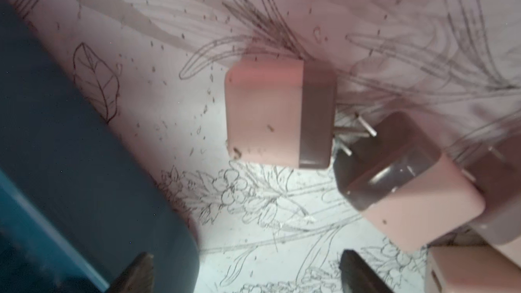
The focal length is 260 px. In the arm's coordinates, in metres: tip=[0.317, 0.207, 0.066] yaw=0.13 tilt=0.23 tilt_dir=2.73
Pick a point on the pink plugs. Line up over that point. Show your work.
Pink plugs: pixel (267, 112)
Spot straight below the gripper: (268, 179)
Error right in the picture ~ 0.001 m
Error up in the picture ~ 0.047 m
Picture right, in the arm's axes = (cos(yaw), sin(yaw)) = (cos(0.13), sin(0.13)) = (0.992, 0.130)
Picture up, in the arm's axes = (-sin(yaw), cos(yaw)) = (-0.130, 0.992)
Move = error right * picture right + error up * picture up = 0.001 * (0.992, 0.130) + 0.047 * (-0.130, 0.992) = (-0.005, 0.047) m
Goal = tip + move = (0.317, 0.207) + (-0.005, 0.047) = (0.312, 0.254) m
Distance to move = sqrt((-0.005)**2 + 0.047**2) = 0.047 m
Lined up before moving (within 0.02 m)? 0.047 >= 0.02, so no
